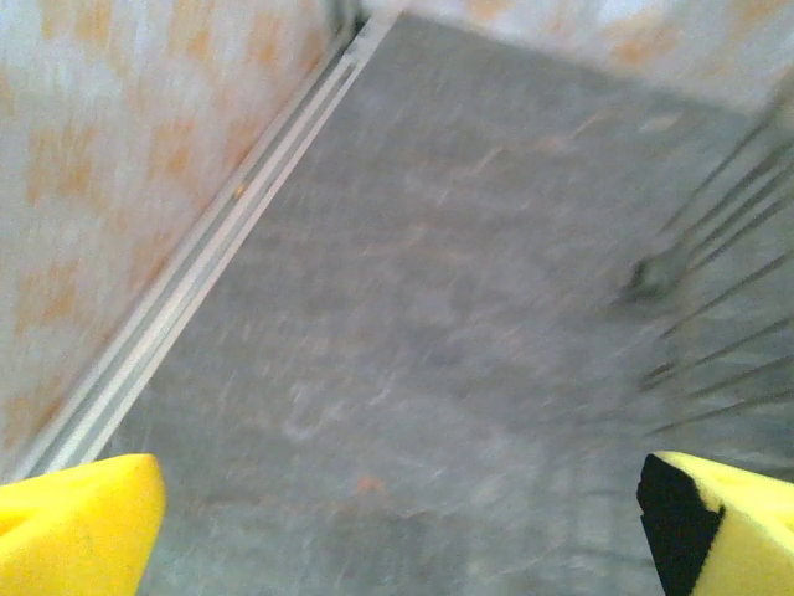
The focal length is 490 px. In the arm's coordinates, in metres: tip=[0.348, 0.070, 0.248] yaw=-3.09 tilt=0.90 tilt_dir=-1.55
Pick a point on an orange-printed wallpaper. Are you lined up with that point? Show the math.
Orange-printed wallpaper: at (137, 102)
Spot straight below the gripper: (387, 518)
Error right in the picture ≈ -0.175 m
Error up in the picture ≈ 0.261 m
Picture right, in the arm's axes = (cos(yaw), sin(yaw)) = (cos(-3.09), sin(-3.09)) = (-0.999, -0.052)
Picture up, in the arm's axes = (-sin(yaw), cos(yaw)) = (0.052, -0.999)
Move = error right · picture right + error up · picture up = -0.175 · (-0.999, -0.052) + 0.261 · (0.052, -0.999) = (0.188, -0.252) m
Target = tip + move = (0.348, 0.070) + (0.188, -0.252) = (0.536, -0.182) m
Distance to move = √(0.188² + (-0.252)²) = 0.314 m
Lined up (within 0.02 m)? 0.314 ≥ 0.02, so no
